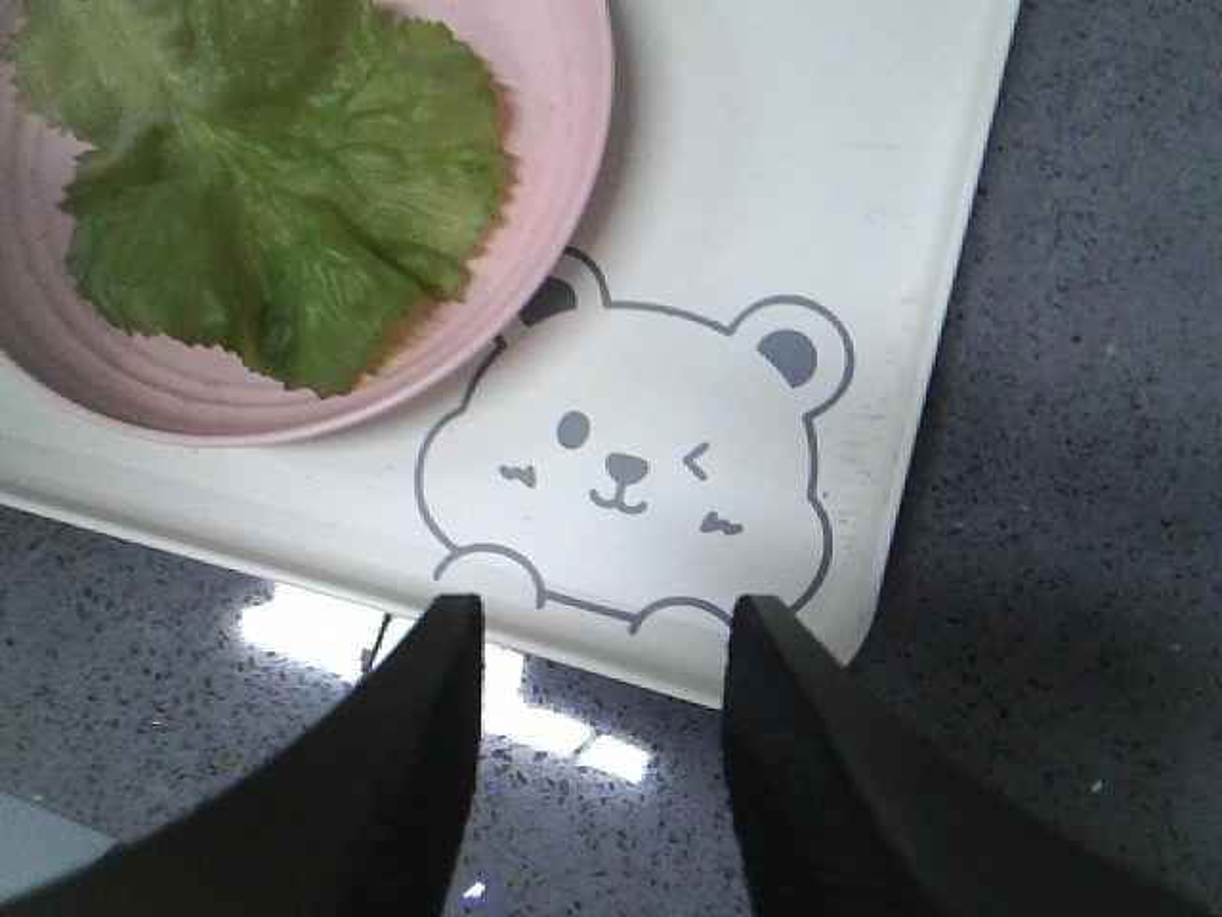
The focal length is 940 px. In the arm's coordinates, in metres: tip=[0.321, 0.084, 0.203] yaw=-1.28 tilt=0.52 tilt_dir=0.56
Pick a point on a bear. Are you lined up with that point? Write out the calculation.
Bear: pixel (625, 453)
Where the gripper would land: (674, 600)
Offset right in the picture ≈ -0.014 m
Offset up in the picture ≈ 0.038 m
Picture right, in the arm's axes = (cos(yaw), sin(yaw)) = (cos(-1.28), sin(-1.28)) = (0.287, -0.958)
Picture up, in the arm's axes = (-sin(yaw), cos(yaw)) = (0.958, 0.287)
Move = offset right × picture right + offset up × picture up = -0.014 × (0.287, -0.958) + 0.038 × (0.958, 0.287) = (0.032, 0.024) m
New position = tip + move = (0.321, 0.084) + (0.032, 0.024) = (0.353, 0.108) m
Length of the move = √(0.032² + 0.024²) = 0.040 m
Lined up (within 0.02 m)? 0.040 ≥ 0.02, so no
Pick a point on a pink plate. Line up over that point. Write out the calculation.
Pink plate: pixel (163, 390)
Where the gripper would land: (674, 600)
Offset right in the picture ≈ -0.142 m
Offset up in the picture ≈ 0.054 m
Picture right, in the arm's axes = (cos(yaw), sin(yaw)) = (cos(-1.28), sin(-1.28)) = (0.287, -0.958)
Picture up, in the arm's axes = (-sin(yaw), cos(yaw)) = (0.958, 0.287)
Move = offset right × picture right + offset up × picture up = -0.142 × (0.287, -0.958) + 0.054 × (0.958, 0.287) = (0.011, 0.152) m
New position = tip + move = (0.321, 0.084) + (0.011, 0.152) = (0.332, 0.236) m
Length of the move = √(0.011² + 0.152²) = 0.152 m
Already lined up (within 0.02 m)? 0.152 ≥ 0.02, so no
